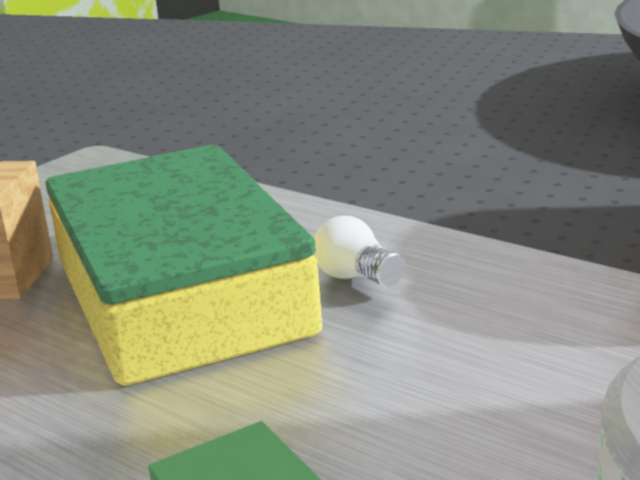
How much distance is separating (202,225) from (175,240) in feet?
0.04

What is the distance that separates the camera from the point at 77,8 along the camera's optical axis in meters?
2.14

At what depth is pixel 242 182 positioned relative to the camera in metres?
0.37

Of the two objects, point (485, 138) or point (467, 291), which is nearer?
point (467, 291)

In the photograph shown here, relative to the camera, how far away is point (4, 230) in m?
0.36

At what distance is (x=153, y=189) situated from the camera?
366 mm

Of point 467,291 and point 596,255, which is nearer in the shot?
point 467,291

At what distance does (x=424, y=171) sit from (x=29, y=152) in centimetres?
19.9

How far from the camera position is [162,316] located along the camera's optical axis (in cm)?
30.8

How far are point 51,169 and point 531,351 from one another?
265mm

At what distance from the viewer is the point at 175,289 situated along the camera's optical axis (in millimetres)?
308

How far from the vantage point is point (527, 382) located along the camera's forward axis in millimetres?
301

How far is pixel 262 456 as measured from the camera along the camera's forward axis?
23.1 cm

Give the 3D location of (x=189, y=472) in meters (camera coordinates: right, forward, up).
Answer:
(-0.028, 0.228, -0.050)

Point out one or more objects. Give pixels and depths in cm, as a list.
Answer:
- sponge [182, 262]: 31.0 cm

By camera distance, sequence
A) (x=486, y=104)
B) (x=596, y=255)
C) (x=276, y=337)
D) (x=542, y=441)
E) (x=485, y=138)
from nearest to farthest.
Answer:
(x=542, y=441) < (x=276, y=337) < (x=596, y=255) < (x=485, y=138) < (x=486, y=104)

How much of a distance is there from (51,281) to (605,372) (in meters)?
0.20

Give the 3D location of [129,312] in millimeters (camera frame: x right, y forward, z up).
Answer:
(-55, 304, -21)
